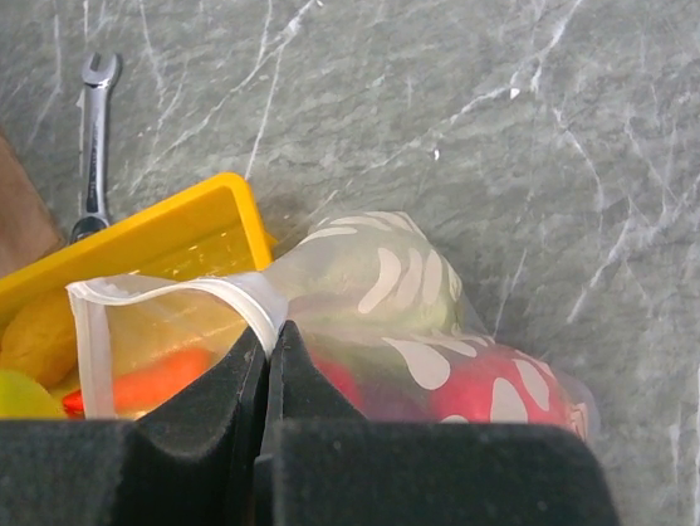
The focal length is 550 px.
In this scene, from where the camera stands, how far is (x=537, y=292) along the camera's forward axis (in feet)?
1.300

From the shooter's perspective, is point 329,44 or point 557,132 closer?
point 557,132

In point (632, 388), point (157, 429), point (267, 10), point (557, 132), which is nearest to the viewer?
point (157, 429)

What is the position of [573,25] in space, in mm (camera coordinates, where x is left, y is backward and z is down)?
(-169, -433, -181)

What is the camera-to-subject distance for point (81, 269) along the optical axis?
1.430 ft

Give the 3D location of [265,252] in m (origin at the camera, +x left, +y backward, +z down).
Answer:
(0.060, -0.382, -0.008)

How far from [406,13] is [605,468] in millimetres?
377

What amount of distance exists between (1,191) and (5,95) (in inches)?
4.93

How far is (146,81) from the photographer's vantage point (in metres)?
0.519

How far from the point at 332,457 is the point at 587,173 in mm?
417

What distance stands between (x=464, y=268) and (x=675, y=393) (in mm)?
152

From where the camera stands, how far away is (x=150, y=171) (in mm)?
494

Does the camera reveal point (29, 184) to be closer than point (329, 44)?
No

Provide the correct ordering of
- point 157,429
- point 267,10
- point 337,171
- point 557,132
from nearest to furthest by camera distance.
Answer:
point 157,429
point 557,132
point 337,171
point 267,10

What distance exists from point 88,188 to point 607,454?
0.481 m

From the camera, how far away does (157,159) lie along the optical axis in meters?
0.495

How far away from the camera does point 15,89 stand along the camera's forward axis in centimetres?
56.0

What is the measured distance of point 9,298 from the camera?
439 millimetres

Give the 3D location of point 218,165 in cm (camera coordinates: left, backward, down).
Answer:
(11.9, -47.8, -8.7)

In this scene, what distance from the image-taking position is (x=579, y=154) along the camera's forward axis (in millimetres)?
410

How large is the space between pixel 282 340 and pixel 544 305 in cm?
30.9

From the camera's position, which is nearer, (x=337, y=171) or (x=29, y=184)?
(x=337, y=171)

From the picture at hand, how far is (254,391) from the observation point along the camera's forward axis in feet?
0.308
